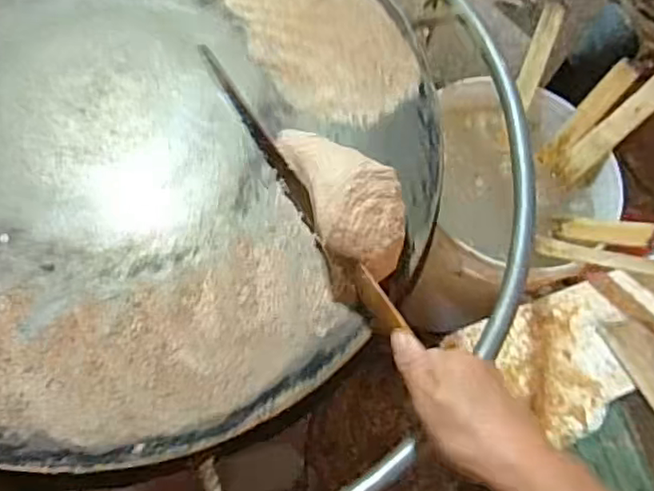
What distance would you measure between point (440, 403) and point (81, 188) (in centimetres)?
34.1

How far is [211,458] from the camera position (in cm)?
47.9

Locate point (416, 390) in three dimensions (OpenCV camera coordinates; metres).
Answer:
(0.056, 0.098, 0.445)

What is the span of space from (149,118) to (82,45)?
106 mm

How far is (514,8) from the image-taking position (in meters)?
0.985

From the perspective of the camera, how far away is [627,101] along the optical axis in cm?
85.5

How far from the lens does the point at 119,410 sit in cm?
47.1

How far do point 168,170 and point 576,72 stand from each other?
94.3 centimetres

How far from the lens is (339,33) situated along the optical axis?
653 mm

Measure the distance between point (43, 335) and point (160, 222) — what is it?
5.23 inches

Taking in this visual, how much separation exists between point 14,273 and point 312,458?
777mm

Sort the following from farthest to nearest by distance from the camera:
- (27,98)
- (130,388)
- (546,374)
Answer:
(546,374) > (27,98) > (130,388)

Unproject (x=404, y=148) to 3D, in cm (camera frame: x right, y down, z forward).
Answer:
(6.7, -9.1, 60.9)

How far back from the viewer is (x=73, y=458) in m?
0.452

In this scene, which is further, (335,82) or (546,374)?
(546,374)

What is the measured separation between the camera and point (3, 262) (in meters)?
0.494

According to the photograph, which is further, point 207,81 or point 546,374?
point 546,374

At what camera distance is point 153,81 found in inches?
23.22

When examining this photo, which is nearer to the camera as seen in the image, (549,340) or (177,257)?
(177,257)

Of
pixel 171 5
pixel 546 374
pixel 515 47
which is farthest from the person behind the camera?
pixel 515 47

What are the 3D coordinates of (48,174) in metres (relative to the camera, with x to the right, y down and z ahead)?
(-0.247, -0.062, 0.529)

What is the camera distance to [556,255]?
831mm

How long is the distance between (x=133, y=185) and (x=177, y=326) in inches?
5.33
